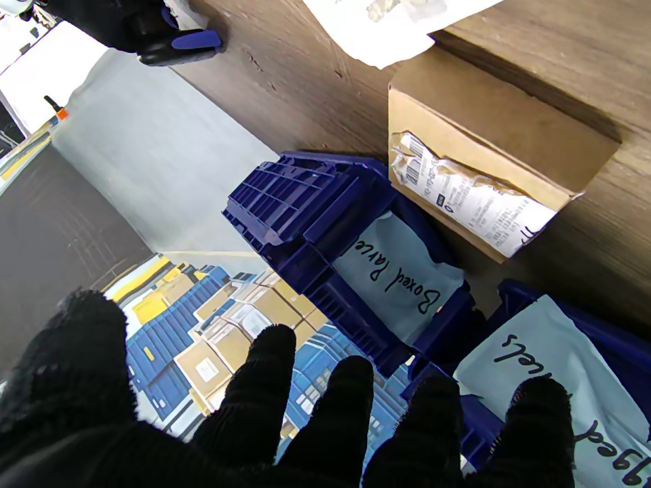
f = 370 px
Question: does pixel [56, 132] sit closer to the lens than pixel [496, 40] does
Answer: Nope

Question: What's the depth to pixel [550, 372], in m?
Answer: ~0.257 m

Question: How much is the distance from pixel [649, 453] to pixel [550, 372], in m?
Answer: ~0.065 m

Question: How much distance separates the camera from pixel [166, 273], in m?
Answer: ~0.708 m

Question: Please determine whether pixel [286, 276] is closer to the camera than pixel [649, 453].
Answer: Nope

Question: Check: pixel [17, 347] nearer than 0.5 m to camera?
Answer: Nope

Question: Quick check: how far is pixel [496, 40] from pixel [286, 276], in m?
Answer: ~0.229 m

